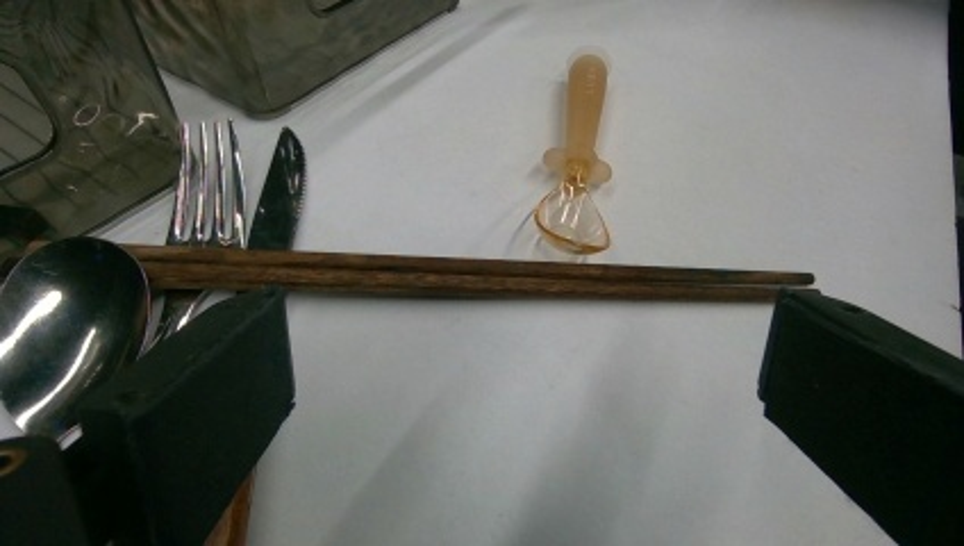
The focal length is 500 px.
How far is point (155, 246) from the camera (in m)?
0.147
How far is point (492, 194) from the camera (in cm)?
19.1
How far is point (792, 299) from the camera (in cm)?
7.7
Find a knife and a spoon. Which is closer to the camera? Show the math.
Knife: at (278, 189), depth ~ 17.8 cm
Spoon: at (62, 317), depth ~ 12.4 cm
Compare the depths: 12.4 < 17.8
Answer: spoon
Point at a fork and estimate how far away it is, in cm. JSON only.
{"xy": [205, 180], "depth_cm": 17.6}
